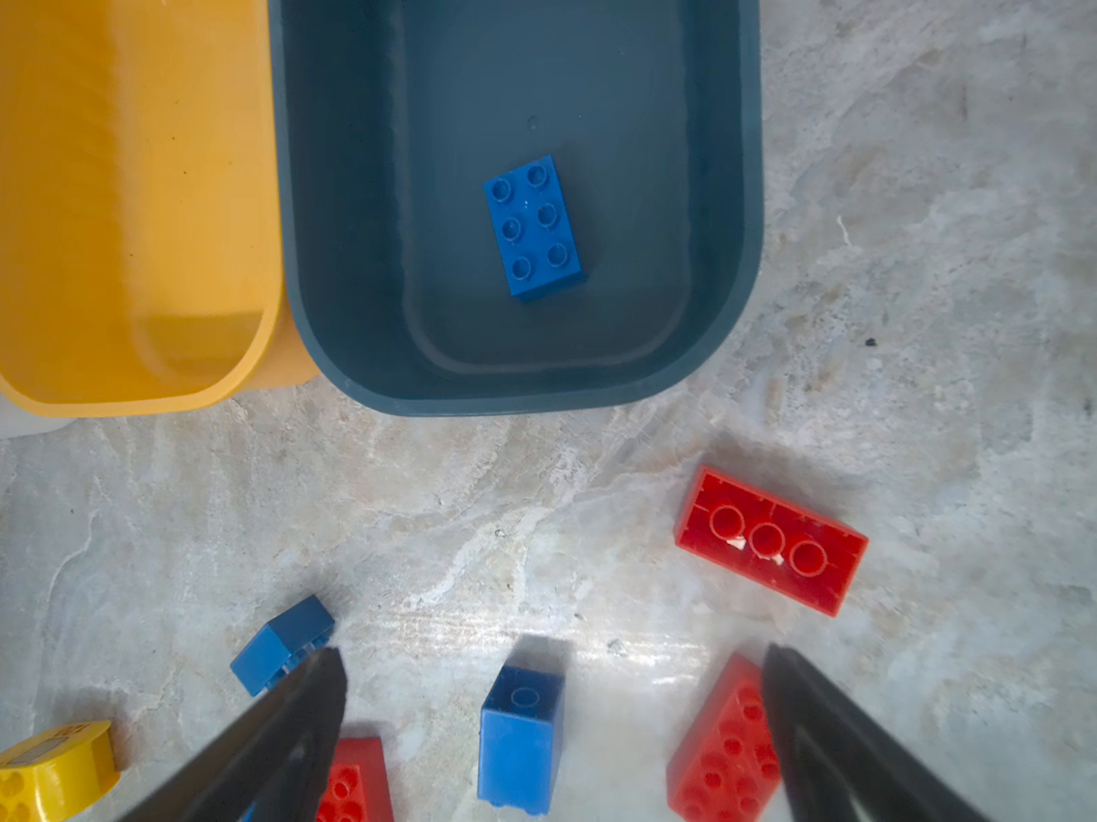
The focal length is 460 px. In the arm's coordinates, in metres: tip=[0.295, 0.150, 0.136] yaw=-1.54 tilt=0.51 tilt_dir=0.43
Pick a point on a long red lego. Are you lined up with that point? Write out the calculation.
Long red lego: at (760, 535)
Where the gripper would land: (607, 525)
Gap right in the image ≈ 0.062 m
Gap up in the image ≈ 0.004 m
Image right, in the arm's axes = (cos(yaw), sin(yaw)) = (cos(-1.54), sin(-1.54)) = (0.031, -1.000)
Image up, in the arm's axes = (-sin(yaw), cos(yaw)) = (1.000, 0.031)
Move = gap right * image right + gap up * image up = 0.062 * (0.031, -1.000) + 0.004 * (1.000, 0.031) = (0.006, -0.062) m
Target = tip + move = (0.295, 0.150) + (0.006, -0.062) = (0.301, 0.088) m
Length of the move = sqrt(0.006^2 + (-0.062)^2) = 0.062 m
Lined up (within 0.02 m)? 0.062 >= 0.02, so no
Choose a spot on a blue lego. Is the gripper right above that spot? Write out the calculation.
Blue lego: at (526, 203)
Where the gripper would land: (607, 525)
Gap right in the image ≈ -0.031 m
Gap up in the image ≈ 0.132 m
Image right, in the arm's axes = (cos(yaw), sin(yaw)) = (cos(-1.54), sin(-1.54)) = (0.031, -1.000)
Image up, in the arm's axes = (-sin(yaw), cos(yaw)) = (1.000, 0.031)
Move = gap right * image right + gap up * image up = -0.031 * (0.031, -1.000) + 0.132 * (1.000, 0.031) = (0.131, 0.035) m
Target = tip + move = (0.295, 0.150) + (0.131, 0.035) = (0.426, 0.185) m
Length of the move = sqrt(0.131^2 + 0.035^2) = 0.136 m
Lined up (within 0.02 m)? 0.136 >= 0.02, so no
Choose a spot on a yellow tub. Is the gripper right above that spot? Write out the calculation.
Yellow tub: at (110, 101)
Where the gripper would land: (607, 525)
Gap right in the image ≈ -0.269 m
Gap up in the image ≈ 0.210 m
Image right, in the arm's axes = (cos(yaw), sin(yaw)) = (cos(-1.54), sin(-1.54)) = (0.031, -1.000)
Image up, in the arm's axes = (-sin(yaw), cos(yaw)) = (1.000, 0.031)
Move = gap right * image right + gap up * image up = -0.269 * (0.031, -1.000) + 0.210 * (1.000, 0.031) = (0.202, 0.276) m
Target = tip + move = (0.295, 0.150) + (0.202, 0.276) = (0.497, 0.426) m
Length of the move = sqrt(0.202^2 + 0.276^2) = 0.342 m
Lined up (within 0.02 m)? 0.342 >= 0.02, so no
